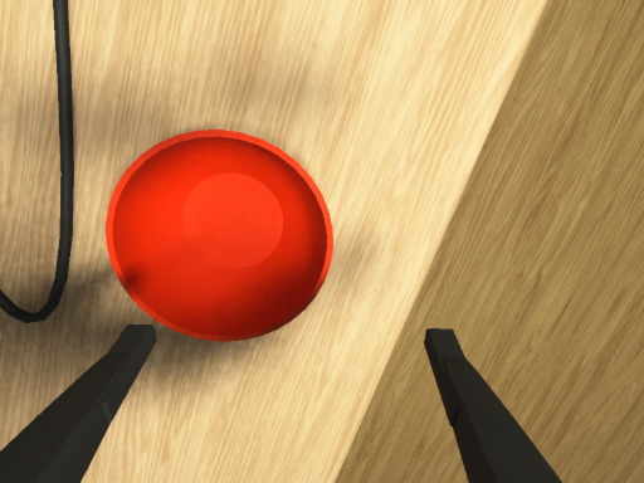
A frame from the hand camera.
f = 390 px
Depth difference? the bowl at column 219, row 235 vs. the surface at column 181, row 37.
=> 1.2 in.
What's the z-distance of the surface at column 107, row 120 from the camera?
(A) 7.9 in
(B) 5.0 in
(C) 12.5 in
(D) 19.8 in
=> A
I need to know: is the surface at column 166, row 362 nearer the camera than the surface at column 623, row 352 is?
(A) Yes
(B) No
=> A
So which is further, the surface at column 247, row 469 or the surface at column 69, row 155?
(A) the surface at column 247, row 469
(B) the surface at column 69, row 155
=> A
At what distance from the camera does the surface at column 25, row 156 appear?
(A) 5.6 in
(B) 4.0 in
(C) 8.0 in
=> C
